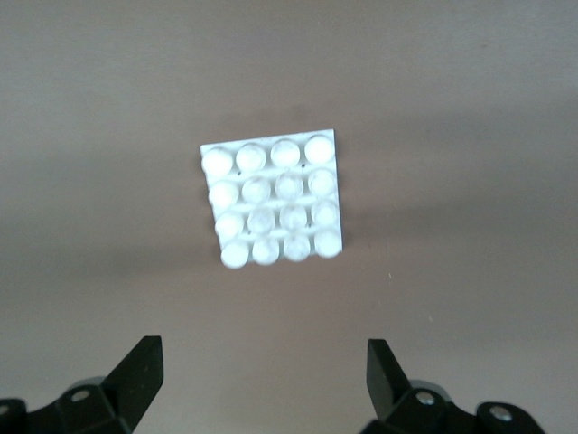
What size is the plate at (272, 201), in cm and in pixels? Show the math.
Physical size: about 12.8 cm
Edges: (212, 207), (338, 192)
Size in the image = sqrt((338 - 212)^2 + (207 - 192)^2) = 127 px
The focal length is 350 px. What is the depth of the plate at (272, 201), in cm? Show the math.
Distance = focal length * physical size / size in the image = 350 * 12.8 / 127 = 35.3 cm
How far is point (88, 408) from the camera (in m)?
0.100
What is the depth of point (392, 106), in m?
0.328
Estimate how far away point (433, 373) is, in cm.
43.7
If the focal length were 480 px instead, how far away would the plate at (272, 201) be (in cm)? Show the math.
Distance = focal length * physical size / size in the image = 480 * 12.8 / 127 = 48.4 cm
